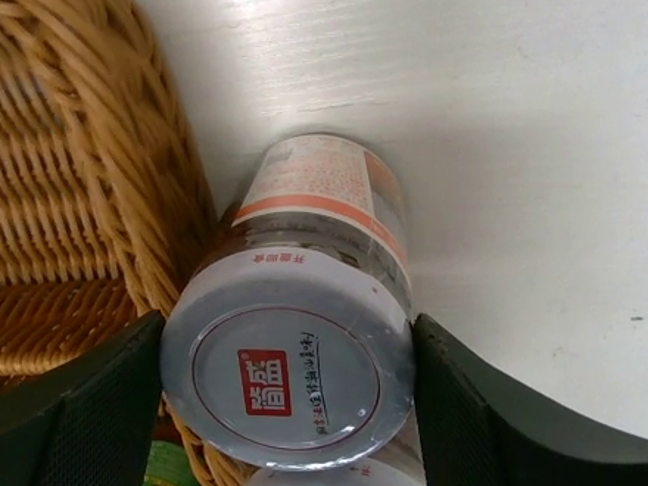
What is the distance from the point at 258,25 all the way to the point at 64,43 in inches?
2.73

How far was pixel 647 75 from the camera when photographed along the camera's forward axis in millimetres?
182

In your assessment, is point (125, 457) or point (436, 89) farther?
point (436, 89)

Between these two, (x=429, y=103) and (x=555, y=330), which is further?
(x=555, y=330)

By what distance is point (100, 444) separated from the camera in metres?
0.099

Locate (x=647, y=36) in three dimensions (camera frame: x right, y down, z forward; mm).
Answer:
(98, -63, 176)

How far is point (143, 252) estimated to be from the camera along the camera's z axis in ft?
0.515

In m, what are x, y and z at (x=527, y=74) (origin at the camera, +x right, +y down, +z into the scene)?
(0.065, -0.054, 0.185)

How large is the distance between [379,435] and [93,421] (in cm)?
6.9

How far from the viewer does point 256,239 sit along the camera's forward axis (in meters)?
0.139

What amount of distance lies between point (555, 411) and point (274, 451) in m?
0.079

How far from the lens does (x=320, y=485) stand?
153mm

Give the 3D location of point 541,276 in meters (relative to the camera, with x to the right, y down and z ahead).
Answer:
(0.083, 0.013, 0.220)

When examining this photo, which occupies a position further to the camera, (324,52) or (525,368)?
(525,368)

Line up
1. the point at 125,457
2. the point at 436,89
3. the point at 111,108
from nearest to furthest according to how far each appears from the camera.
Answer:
the point at 125,457, the point at 111,108, the point at 436,89

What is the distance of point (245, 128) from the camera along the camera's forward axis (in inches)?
8.01

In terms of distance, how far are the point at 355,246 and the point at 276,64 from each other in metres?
0.081

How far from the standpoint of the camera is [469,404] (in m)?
0.093

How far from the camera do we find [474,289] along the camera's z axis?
0.226 m

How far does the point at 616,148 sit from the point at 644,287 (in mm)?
59

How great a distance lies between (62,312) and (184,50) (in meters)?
0.106

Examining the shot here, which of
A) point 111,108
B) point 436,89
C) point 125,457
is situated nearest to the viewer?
point 125,457

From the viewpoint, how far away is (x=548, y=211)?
0.207 m
